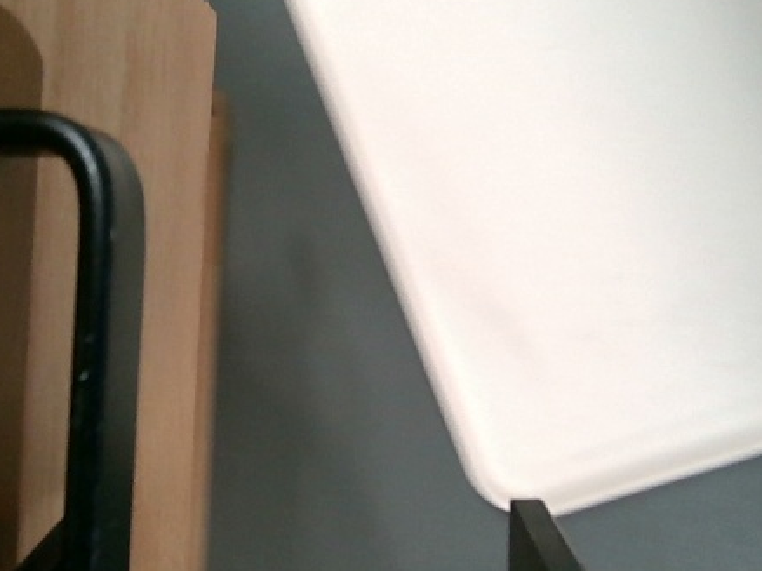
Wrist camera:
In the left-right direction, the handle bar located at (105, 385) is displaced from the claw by 3.3 centimetres left.
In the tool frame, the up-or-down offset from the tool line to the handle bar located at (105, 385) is 3.9 centimetres up.
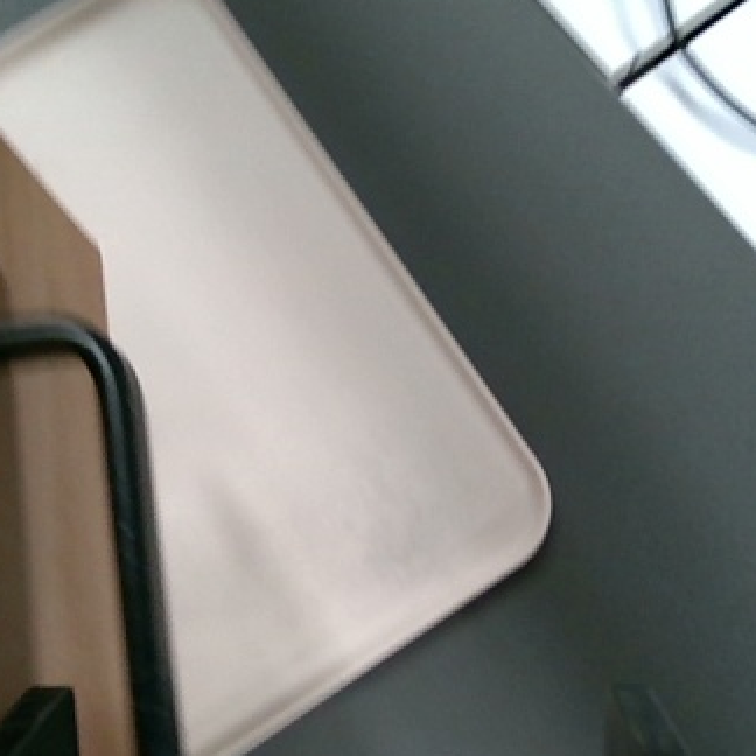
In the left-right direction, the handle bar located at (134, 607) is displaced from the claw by 4.0 centimetres left.
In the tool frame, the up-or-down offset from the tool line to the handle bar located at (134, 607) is 0.9 centimetres up.
